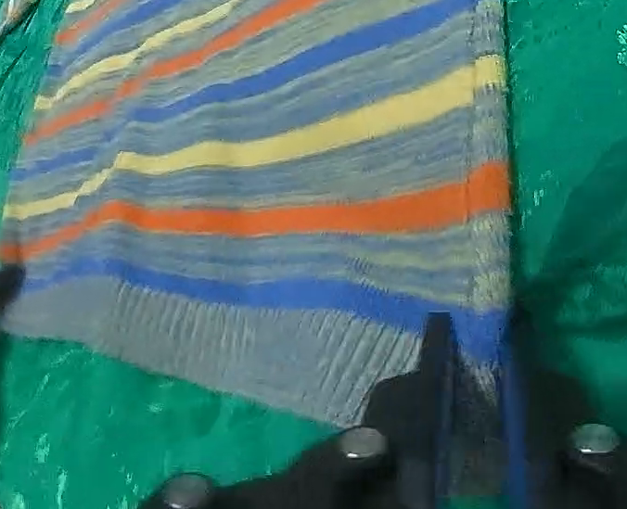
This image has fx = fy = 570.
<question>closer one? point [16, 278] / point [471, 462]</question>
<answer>Point [471, 462], by the look of it.</answer>
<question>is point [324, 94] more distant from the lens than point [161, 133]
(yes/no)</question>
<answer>no</answer>
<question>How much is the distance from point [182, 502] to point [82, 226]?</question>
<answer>approx 8.8 inches</answer>
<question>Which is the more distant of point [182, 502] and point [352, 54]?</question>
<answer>Point [352, 54] is further away.</answer>
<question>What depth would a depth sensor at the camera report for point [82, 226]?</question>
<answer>10.7 inches or so.</answer>
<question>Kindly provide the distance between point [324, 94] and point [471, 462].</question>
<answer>My estimate is 4.6 inches.</answer>
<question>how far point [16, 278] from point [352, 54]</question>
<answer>Around 10.6 inches, point to point.</answer>
